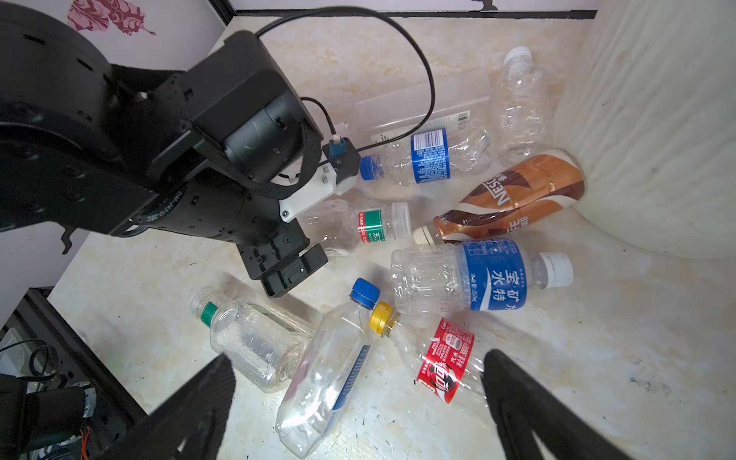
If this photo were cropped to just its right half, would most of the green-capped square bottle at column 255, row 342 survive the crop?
no
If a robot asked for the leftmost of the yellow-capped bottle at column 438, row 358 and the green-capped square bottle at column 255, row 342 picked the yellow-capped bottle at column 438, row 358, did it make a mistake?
yes
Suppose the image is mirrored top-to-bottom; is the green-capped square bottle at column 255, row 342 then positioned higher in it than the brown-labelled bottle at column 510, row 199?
yes
